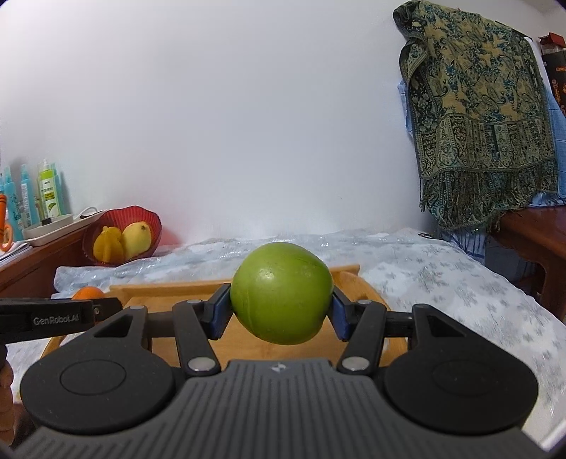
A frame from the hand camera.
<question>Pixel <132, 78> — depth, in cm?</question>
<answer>approx. 58.8 centimeters</answer>
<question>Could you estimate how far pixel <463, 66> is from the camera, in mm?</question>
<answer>approx. 469 millimeters</answer>
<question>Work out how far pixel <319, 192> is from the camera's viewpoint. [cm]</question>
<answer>approx. 67.0 centimeters</answer>
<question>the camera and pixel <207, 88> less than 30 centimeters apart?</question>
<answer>no</answer>
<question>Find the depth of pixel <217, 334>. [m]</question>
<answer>approx. 0.096 meters</answer>
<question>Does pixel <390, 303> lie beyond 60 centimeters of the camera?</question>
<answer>no</answer>
